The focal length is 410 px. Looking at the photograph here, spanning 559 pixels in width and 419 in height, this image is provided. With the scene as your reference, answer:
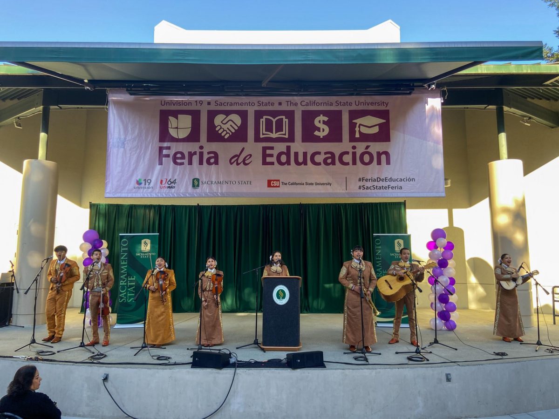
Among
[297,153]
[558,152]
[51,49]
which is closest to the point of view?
[51,49]

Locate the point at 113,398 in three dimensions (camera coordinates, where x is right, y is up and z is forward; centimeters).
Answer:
(-178, -203, 443)

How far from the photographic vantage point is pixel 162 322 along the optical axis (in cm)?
592

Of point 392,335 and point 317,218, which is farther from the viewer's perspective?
point 317,218

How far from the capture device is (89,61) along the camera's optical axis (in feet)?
17.5

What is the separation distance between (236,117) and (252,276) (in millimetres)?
4605

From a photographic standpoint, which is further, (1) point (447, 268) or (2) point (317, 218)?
(2) point (317, 218)

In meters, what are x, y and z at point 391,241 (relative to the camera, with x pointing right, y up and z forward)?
(2.09, -0.60, 7.71)

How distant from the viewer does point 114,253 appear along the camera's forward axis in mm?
9844

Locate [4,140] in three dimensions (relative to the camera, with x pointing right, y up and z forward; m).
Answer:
(-6.37, 1.59, 9.56)

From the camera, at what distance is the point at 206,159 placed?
6.32 m

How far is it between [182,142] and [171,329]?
2811 millimetres

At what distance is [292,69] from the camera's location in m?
5.95

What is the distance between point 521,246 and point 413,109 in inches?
132

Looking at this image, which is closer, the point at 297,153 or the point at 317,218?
the point at 297,153

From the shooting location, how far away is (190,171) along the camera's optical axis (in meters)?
6.27

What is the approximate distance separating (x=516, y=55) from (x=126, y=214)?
8.57 metres

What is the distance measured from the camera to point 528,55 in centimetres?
523

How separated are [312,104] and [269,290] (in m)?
2.99

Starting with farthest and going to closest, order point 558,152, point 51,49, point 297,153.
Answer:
point 558,152 → point 297,153 → point 51,49

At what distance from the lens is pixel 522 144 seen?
9.45 metres

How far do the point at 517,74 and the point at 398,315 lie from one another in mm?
4772

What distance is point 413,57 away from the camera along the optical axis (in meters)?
5.38
